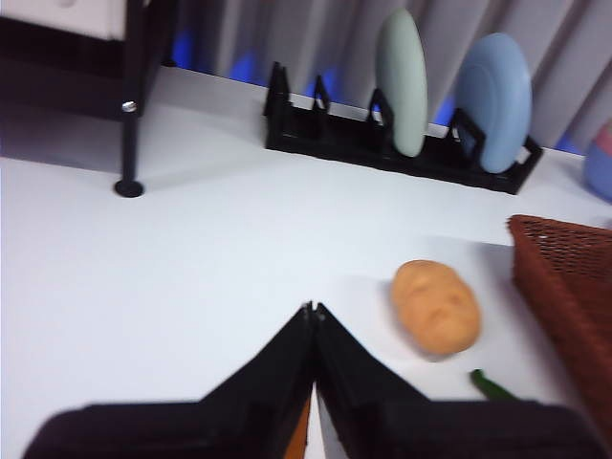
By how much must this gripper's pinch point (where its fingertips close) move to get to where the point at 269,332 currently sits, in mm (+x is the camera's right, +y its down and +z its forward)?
(-35, 55, 214)

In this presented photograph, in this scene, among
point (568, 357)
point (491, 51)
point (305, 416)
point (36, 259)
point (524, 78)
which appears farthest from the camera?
point (491, 51)

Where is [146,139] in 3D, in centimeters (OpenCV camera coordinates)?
(-19.7, -10.8, 51.7)

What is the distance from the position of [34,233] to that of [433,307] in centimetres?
32.9

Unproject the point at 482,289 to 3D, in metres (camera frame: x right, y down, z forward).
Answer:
(0.181, 0.063, 0.466)

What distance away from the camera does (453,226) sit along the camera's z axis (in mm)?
555

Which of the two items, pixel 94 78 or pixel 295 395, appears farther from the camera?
pixel 94 78

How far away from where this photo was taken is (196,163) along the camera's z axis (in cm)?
50.5

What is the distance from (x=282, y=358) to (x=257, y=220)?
1.199 feet

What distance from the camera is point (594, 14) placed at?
0.748 m

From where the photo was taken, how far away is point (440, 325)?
1.098 ft

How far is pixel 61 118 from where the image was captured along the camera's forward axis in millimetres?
502

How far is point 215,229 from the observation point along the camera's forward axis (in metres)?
0.425

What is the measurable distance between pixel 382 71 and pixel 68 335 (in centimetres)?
49.0

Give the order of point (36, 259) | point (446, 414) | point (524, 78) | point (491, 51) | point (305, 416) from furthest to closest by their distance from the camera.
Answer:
point (491, 51) → point (524, 78) → point (36, 259) → point (305, 416) → point (446, 414)

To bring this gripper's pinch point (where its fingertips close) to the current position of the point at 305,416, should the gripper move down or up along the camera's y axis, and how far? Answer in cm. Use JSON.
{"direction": "down", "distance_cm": 2.2}

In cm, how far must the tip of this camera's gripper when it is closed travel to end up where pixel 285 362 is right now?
4.1

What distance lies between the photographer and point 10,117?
18.75 inches

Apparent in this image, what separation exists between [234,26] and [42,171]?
40.2 cm

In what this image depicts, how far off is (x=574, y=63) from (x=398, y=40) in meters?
0.481

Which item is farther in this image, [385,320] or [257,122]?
[257,122]

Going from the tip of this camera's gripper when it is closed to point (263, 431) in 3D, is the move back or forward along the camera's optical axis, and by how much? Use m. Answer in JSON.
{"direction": "back", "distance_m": 0.069}

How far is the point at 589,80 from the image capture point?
82.1 centimetres

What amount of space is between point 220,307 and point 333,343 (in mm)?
266

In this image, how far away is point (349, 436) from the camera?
7.5 cm

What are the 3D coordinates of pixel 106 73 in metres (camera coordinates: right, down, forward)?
(-0.169, -0.129, 0.358)

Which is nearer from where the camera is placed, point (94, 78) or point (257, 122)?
point (94, 78)
